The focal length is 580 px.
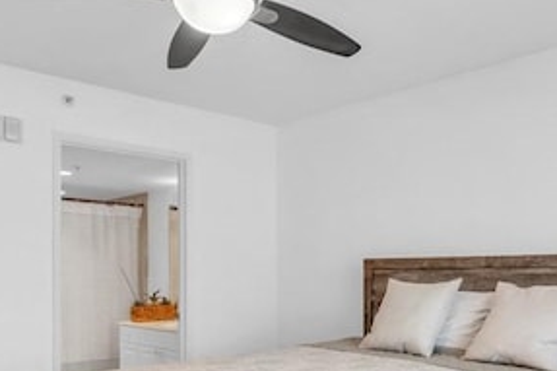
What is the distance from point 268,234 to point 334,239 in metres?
0.72

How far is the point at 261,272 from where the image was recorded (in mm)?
4755

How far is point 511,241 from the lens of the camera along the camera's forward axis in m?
3.28

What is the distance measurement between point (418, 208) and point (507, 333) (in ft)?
4.50

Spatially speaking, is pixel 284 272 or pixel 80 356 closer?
pixel 284 272

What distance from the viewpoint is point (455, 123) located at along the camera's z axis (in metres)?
3.68

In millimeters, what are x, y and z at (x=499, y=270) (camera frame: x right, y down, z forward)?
(1263, 488, 3201)

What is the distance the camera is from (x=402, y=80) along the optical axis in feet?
12.5

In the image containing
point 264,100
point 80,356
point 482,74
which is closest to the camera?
point 482,74

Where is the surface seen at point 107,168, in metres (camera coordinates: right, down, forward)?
(-1.65, -0.14, 5.84)

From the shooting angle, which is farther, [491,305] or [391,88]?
[391,88]

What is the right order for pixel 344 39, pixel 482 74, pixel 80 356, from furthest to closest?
pixel 80 356, pixel 482 74, pixel 344 39

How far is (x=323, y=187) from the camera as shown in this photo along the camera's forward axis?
453cm

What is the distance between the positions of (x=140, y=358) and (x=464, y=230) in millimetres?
3506

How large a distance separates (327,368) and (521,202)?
61.1 inches

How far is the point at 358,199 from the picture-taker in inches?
167

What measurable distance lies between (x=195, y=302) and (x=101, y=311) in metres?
3.01

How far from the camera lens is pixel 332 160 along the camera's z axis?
4479 millimetres

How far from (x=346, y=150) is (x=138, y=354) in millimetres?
2927

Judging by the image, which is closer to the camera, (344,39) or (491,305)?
(344,39)

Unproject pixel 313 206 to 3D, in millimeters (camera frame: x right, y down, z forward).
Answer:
(281, 181, 4589)

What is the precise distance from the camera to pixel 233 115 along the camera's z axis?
4698 mm

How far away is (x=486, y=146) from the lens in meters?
3.49
